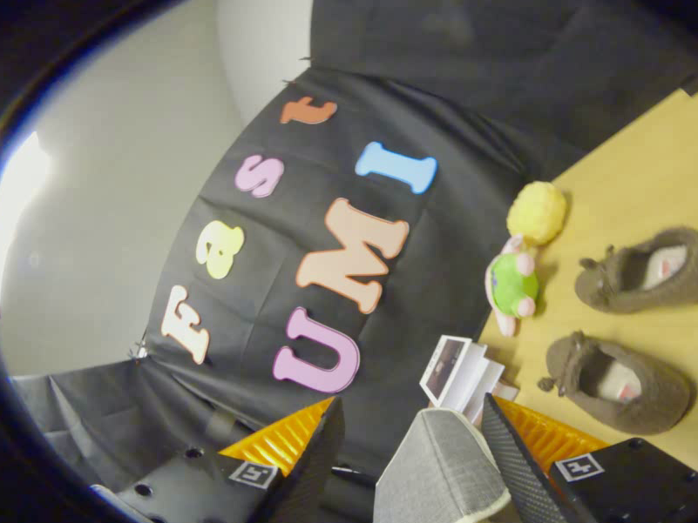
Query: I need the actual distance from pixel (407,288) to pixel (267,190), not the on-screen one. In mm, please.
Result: About 765 mm.
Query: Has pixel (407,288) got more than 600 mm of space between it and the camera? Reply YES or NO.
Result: YES.
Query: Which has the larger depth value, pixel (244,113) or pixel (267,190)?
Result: Pixel (244,113).
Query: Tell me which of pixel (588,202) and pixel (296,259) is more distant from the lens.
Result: Pixel (296,259).
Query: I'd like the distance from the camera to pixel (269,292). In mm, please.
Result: About 1112 mm.
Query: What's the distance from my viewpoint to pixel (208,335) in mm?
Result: About 1175 mm.
